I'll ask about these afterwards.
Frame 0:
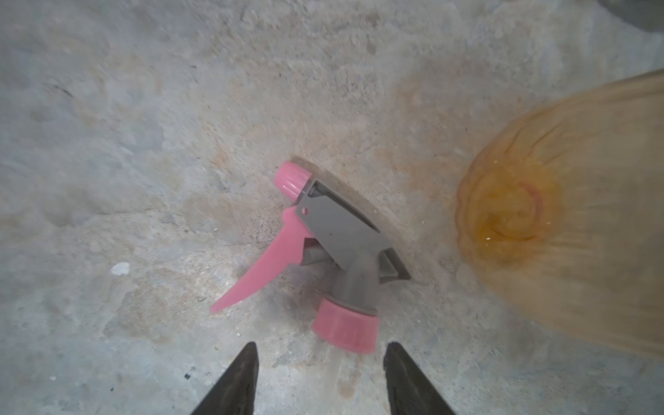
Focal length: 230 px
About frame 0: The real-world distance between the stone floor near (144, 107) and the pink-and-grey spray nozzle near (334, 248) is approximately 11.4 cm.
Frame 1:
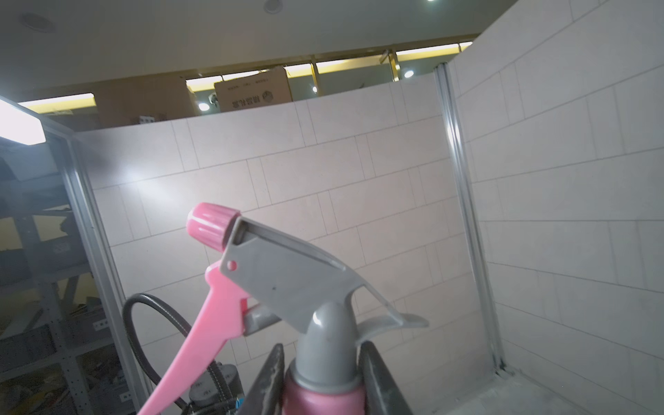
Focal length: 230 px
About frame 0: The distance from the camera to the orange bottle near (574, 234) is 13.9 cm.
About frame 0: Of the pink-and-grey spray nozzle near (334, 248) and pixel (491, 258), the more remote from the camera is pixel (491, 258).
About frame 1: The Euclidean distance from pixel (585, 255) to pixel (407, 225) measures 38.1 cm.
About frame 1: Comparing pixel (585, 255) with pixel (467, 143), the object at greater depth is pixel (467, 143).
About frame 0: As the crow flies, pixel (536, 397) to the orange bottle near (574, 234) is 9.7 cm.
